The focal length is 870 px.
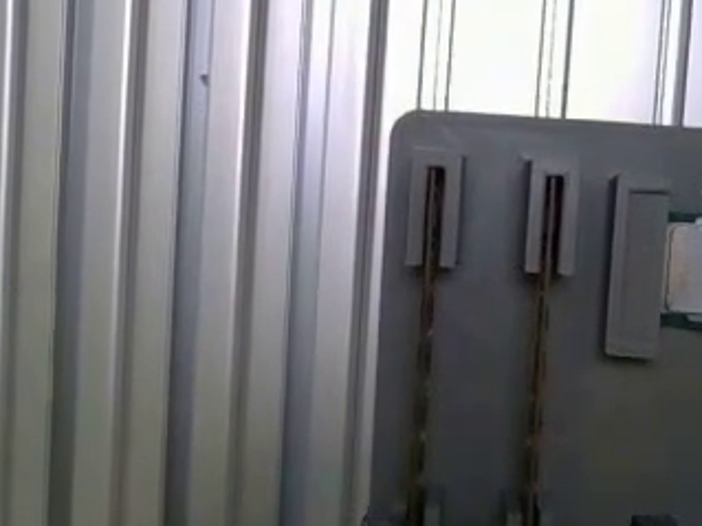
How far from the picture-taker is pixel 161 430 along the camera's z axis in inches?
11.72

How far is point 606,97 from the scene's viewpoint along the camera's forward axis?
27.4cm

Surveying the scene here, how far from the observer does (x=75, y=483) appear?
0.30 meters

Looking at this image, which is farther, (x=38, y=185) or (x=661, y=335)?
(x=38, y=185)

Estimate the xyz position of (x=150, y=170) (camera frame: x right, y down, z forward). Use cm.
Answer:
(-6.5, -3.0, 29.4)

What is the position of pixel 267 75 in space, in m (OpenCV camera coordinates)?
(-0.026, -0.061, 0.288)

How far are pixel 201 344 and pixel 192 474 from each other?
0.145 feet

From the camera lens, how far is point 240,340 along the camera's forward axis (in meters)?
0.29

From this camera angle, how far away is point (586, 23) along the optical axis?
27.4cm

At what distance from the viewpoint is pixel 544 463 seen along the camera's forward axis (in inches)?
11.02

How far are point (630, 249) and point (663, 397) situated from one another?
0.167ft

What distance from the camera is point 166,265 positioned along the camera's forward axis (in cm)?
29.5

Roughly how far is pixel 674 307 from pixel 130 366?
0.18 metres

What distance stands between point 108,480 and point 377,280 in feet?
0.37

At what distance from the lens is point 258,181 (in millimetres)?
290

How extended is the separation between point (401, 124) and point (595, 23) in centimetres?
7.1

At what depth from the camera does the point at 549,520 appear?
26.9 centimetres

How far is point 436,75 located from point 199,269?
0.10m

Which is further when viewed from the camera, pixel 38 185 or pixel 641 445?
pixel 38 185

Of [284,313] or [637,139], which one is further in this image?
[284,313]

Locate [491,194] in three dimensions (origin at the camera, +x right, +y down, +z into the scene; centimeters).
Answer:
(4.5, -2.2, 27.6)
